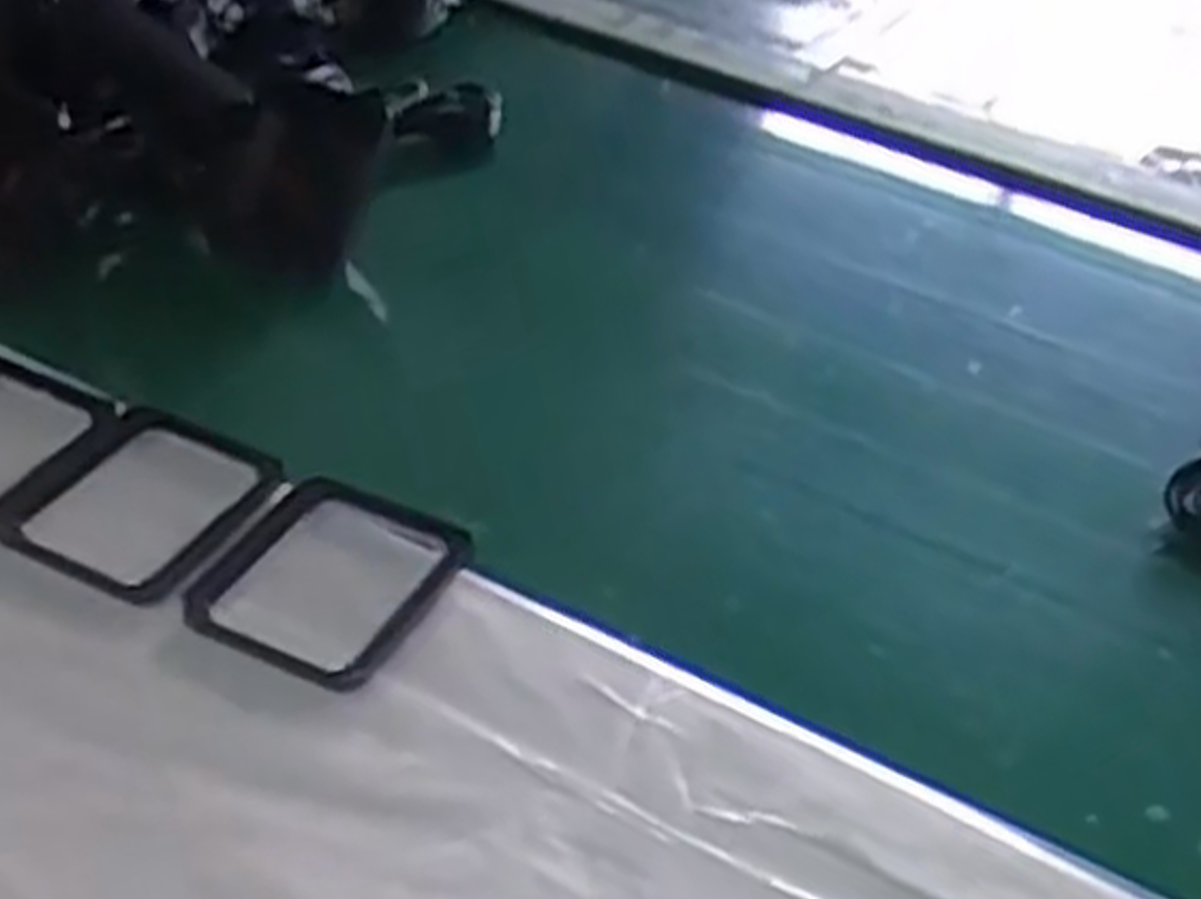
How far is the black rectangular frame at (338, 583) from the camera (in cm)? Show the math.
Edge pixels: (183, 615), (471, 538)
True size ~ 9.8 cm
Size in pixels = sqrt((471 - 183)**2 + (615 - 538)**2) = 298 px
Focal length ~ 1640 px
Depth = focal length * true size / size in pixels = 1640 * 9.8 / 298 = 53.9 cm
